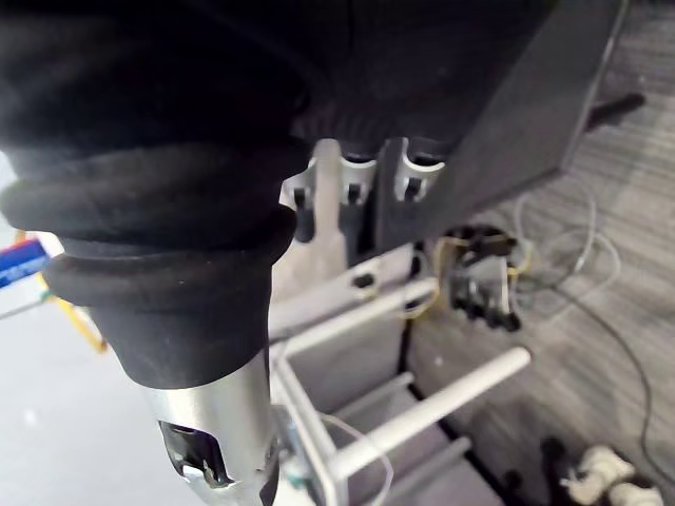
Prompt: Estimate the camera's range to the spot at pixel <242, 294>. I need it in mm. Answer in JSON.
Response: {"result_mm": 63}

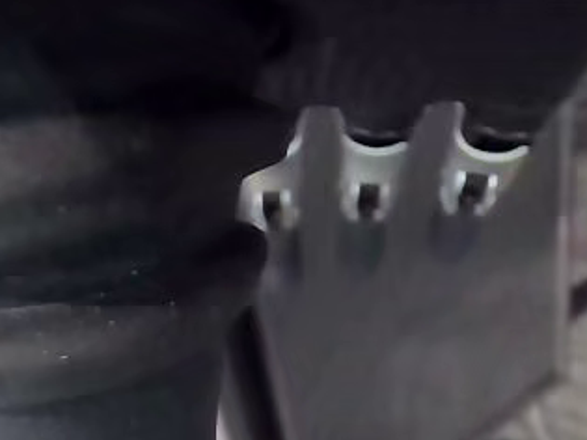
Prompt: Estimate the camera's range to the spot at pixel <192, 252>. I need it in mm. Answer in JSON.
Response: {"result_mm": 62}

